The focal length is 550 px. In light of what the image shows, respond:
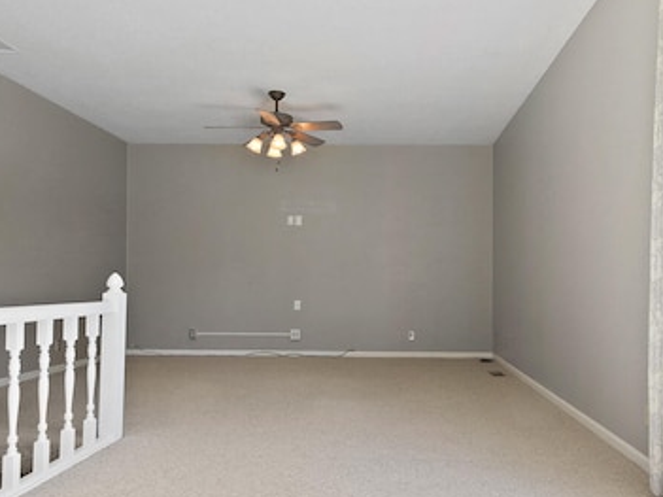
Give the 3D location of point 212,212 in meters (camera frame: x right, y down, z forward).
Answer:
(-1.52, -0.45, 7.40)

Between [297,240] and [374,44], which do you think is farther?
[297,240]

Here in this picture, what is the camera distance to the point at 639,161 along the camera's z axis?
2.77 metres

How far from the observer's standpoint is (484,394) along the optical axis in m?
4.62

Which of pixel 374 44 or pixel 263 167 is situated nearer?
pixel 374 44

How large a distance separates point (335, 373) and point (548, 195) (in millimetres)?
2808

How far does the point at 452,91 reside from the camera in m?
5.21

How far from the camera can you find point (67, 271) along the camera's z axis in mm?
6218

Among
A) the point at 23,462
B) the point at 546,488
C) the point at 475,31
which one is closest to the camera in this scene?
the point at 546,488

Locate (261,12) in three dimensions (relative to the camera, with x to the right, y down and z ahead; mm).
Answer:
(-449, -1581, 3846)

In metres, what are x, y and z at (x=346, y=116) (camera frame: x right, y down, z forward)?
(0.20, -1.43, 6.07)

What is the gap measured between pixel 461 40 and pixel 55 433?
3942 mm

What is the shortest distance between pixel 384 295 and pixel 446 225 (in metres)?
1.22

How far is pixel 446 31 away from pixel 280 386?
3.30 meters

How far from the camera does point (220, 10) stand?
12.6ft

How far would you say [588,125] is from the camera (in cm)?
356

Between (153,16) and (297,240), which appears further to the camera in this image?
(297,240)

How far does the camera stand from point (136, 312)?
7437mm

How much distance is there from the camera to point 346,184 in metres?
7.23

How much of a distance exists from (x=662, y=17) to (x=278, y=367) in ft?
16.2

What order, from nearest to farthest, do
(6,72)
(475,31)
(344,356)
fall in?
(475,31) → (6,72) → (344,356)

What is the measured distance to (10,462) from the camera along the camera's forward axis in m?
2.46

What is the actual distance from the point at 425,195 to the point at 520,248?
75.9 inches
